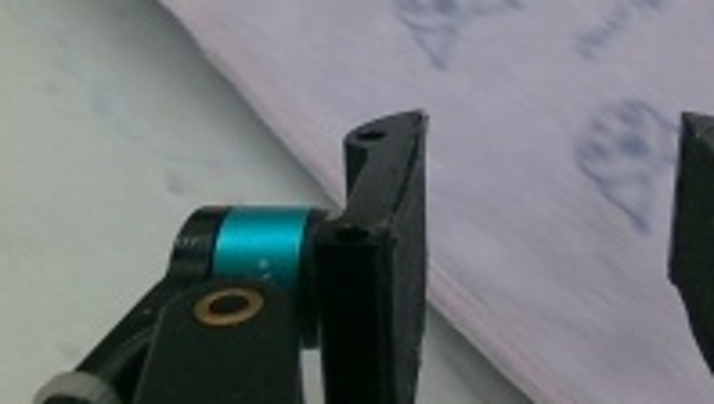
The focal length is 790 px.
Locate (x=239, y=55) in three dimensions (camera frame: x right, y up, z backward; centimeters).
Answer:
(-2.8, 3.6, -19.4)

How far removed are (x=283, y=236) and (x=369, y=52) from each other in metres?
0.115

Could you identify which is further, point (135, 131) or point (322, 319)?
point (135, 131)

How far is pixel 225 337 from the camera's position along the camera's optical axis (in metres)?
0.070

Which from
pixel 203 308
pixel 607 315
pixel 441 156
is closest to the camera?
pixel 203 308

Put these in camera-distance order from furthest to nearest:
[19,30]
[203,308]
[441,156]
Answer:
1. [19,30]
2. [441,156]
3. [203,308]

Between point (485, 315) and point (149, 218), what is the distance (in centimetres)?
7.3

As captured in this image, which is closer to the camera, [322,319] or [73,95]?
[322,319]

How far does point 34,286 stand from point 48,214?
0.054ft

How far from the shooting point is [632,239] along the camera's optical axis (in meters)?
0.160

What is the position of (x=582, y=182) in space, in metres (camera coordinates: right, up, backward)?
(0.050, 0.004, -0.168)

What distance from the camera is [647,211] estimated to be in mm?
163

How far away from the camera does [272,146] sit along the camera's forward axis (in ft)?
0.591

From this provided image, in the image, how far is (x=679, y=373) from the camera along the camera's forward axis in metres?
0.146

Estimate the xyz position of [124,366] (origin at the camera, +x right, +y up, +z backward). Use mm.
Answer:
(-20, -14, -75)

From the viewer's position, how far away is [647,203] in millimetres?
164

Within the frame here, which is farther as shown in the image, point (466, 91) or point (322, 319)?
point (466, 91)

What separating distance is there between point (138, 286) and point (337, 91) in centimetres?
6.0

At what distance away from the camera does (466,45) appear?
18.9 centimetres

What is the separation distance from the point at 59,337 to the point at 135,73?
0.064m

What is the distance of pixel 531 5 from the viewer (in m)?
0.194

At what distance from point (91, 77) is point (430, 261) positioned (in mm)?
94

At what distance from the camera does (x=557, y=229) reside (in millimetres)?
163
